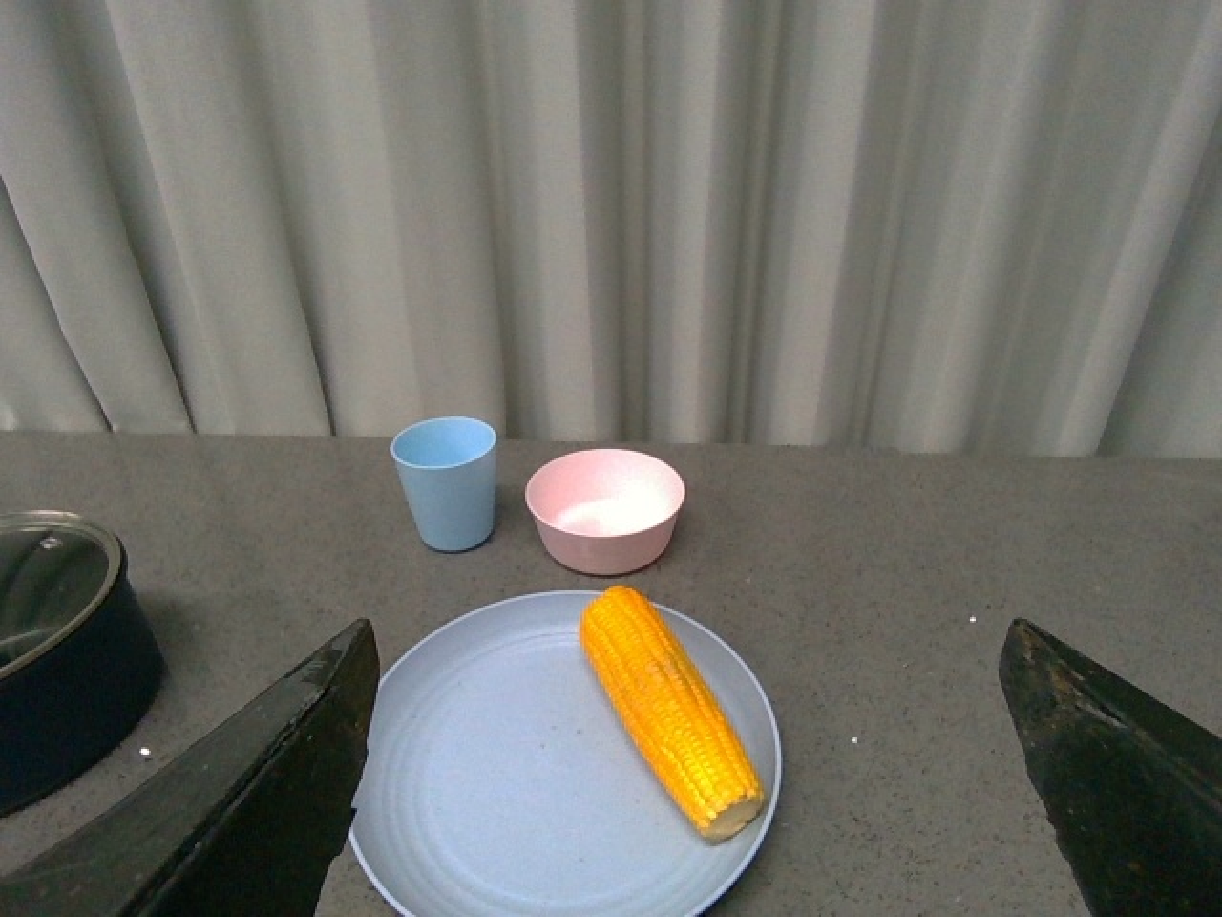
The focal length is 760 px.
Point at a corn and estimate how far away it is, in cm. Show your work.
Pixel: (663, 702)
Edge pixels: (598, 598), (742, 828)
Size in pixels = sqrt((742 - 598)^2 + (828 - 598)^2) = 271 px
Actual size ≈ 15.2 cm
Distance from the camera = focal length * actual size / size in pixels = 760 * 15.2 / 271 = 42.6 cm
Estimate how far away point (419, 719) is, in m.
0.428
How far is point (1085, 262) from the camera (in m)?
0.640
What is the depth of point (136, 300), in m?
0.693
